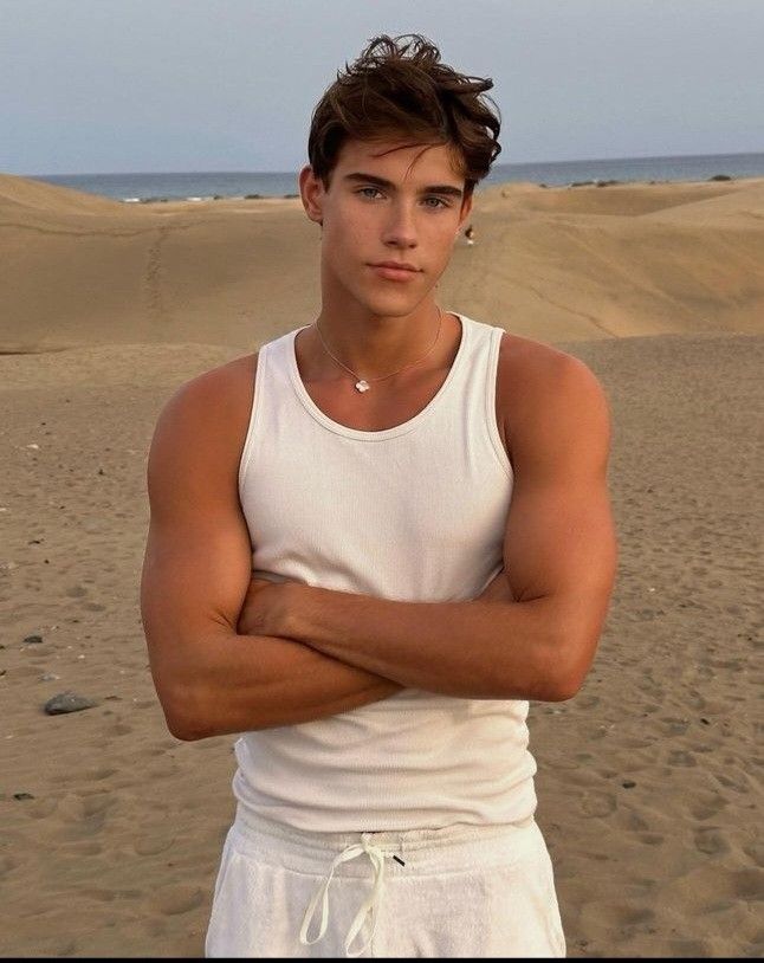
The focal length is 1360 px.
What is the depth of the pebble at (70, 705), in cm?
641.8
